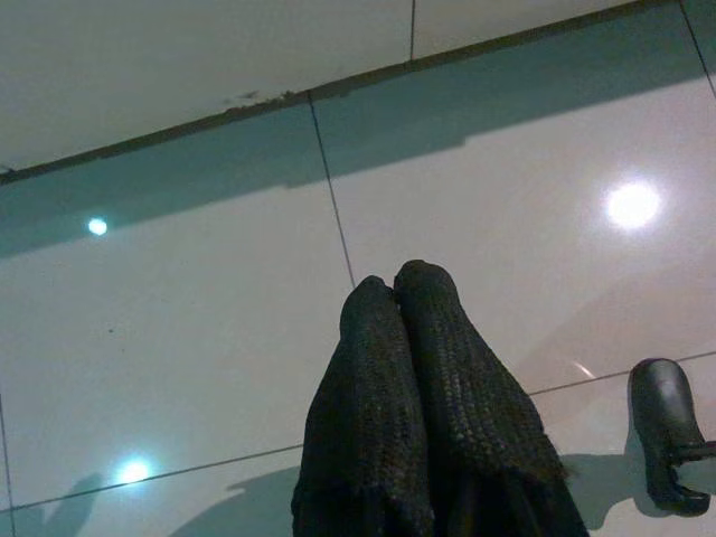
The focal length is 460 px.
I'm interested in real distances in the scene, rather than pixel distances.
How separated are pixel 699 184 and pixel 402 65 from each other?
451 millimetres

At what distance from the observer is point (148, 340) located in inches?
26.43

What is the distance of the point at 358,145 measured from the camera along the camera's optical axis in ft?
2.202

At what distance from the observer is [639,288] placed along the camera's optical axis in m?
0.612

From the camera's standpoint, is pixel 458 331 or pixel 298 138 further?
pixel 298 138

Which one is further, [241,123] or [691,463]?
[241,123]

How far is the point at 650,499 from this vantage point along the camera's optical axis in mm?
571

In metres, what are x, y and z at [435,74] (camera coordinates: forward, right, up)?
(0.674, 0.110, 0.285)

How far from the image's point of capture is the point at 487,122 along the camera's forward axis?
0.660 m

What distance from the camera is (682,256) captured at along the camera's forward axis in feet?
2.013

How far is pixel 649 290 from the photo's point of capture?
0.611 meters

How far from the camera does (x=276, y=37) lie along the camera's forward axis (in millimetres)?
502

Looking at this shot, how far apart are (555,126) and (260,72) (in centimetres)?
41.5

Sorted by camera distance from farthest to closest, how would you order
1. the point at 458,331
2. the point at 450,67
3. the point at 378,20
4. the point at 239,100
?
the point at 450,67 → the point at 239,100 → the point at 378,20 → the point at 458,331

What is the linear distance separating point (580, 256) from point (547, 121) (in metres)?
0.200

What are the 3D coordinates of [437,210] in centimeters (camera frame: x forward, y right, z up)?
(65.0, 10.9, 8.0)

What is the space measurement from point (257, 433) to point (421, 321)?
2.047 ft

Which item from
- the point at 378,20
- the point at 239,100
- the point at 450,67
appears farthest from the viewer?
the point at 450,67

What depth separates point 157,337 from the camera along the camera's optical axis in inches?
26.38

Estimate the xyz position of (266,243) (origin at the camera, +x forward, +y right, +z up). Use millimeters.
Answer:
(668, -138, 35)

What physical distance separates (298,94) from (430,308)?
68.2cm

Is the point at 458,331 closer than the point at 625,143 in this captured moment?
Yes

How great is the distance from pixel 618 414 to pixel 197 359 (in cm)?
57.9
